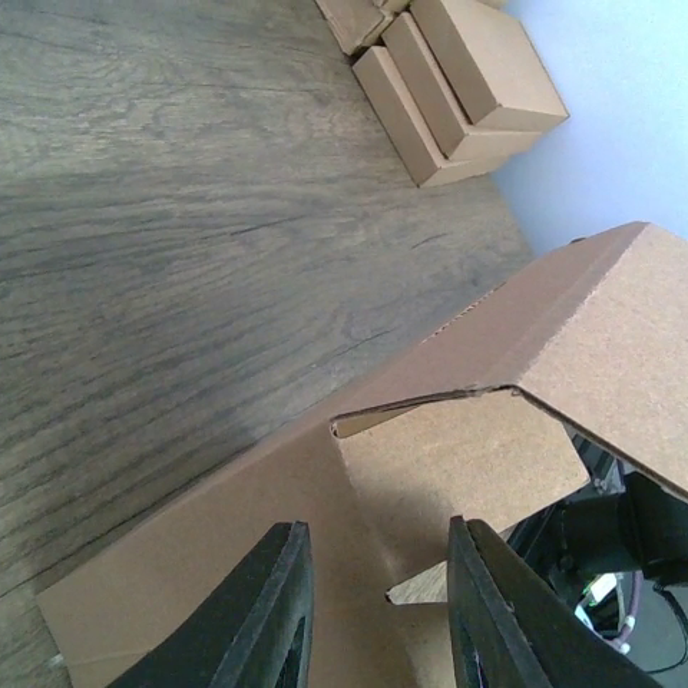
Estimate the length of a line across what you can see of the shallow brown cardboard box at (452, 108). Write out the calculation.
Physical size ≈ 17.6 cm
Opposite edges: (385, 47), (504, 155)
Size in the image = sqrt((504 - 385)^2 + (155 - 47)^2) = 161 px
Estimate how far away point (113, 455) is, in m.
0.27
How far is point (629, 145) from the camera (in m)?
0.65
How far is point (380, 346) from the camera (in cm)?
42.9
